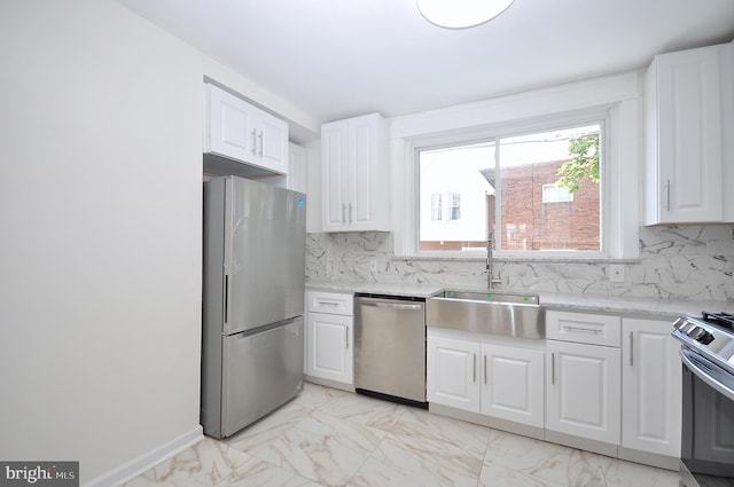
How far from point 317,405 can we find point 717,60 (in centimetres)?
337

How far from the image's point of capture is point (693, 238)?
2.07 metres

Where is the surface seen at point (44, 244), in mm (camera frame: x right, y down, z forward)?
(-1381, 5, 1361)

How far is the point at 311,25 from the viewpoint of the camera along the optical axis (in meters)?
1.76

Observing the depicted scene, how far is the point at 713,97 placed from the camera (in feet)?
6.01

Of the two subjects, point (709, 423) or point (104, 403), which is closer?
point (709, 423)

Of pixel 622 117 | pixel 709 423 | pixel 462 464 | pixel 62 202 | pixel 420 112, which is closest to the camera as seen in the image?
pixel 709 423

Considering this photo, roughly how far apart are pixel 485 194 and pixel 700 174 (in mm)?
1315

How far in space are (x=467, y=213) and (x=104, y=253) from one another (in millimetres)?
2595

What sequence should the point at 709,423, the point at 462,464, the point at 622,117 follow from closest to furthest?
the point at 709,423 → the point at 462,464 → the point at 622,117

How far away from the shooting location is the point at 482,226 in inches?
111

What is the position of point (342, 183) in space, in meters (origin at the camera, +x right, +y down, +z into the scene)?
(-0.23, -0.55, 2.95)

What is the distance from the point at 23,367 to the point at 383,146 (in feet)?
8.67

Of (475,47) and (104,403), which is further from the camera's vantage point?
(475,47)

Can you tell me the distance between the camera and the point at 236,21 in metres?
1.74

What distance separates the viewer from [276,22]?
1.74m

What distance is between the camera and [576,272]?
2365 millimetres

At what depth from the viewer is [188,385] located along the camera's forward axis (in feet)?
6.32

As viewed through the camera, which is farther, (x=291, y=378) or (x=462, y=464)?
(x=291, y=378)

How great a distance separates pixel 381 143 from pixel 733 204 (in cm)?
232

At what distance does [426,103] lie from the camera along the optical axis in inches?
107

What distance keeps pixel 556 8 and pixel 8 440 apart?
122 inches

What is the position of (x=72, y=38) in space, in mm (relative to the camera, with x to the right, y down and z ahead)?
(-1342, -936, 1452)
